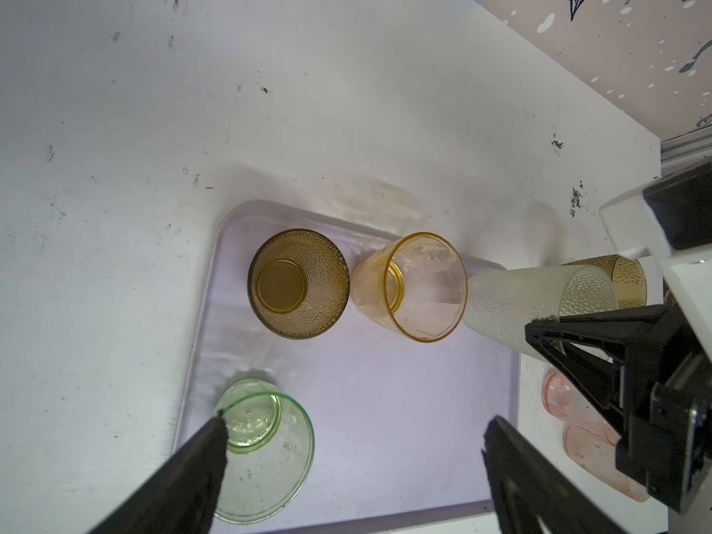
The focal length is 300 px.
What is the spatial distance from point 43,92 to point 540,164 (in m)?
0.576

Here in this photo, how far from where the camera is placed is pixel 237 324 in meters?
0.266

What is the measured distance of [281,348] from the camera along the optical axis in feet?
0.921

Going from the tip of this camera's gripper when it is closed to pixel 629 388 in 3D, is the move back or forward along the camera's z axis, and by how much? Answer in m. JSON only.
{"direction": "forward", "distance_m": 0.067}

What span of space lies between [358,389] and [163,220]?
0.761ft

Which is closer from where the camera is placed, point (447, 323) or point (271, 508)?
point (271, 508)

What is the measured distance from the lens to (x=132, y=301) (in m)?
0.238

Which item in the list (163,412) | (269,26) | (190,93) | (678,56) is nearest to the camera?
(163,412)

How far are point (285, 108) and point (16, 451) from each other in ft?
1.069

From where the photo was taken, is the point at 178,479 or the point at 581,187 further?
the point at 581,187

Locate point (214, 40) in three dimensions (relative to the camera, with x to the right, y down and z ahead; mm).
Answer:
(-133, -199, 278)

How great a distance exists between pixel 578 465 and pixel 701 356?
40.8 centimetres

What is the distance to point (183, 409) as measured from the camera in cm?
24.4

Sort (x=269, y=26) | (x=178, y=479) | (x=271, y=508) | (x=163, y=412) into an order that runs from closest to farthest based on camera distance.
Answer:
1. (x=178, y=479)
2. (x=271, y=508)
3. (x=163, y=412)
4. (x=269, y=26)

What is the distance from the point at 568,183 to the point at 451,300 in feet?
1.235

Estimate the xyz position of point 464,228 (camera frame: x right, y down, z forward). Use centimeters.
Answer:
(14.0, -4.7, 38.8)

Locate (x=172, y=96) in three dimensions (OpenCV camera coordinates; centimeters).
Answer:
(-16.1, -14.0, 26.0)

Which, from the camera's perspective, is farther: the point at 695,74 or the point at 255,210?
the point at 695,74

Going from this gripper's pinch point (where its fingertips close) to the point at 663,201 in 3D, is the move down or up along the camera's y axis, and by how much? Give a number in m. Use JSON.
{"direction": "up", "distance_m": 0.076}

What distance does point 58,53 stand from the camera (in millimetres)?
229

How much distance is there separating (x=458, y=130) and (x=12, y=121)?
0.434m

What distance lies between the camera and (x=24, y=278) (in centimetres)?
21.3

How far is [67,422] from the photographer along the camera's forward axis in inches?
8.57

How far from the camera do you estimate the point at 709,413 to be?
142 millimetres

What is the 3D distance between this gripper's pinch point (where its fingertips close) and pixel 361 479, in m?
0.256

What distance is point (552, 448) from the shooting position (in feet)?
1.400

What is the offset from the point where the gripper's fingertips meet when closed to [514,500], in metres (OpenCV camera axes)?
(0.044, 0.009, -0.014)
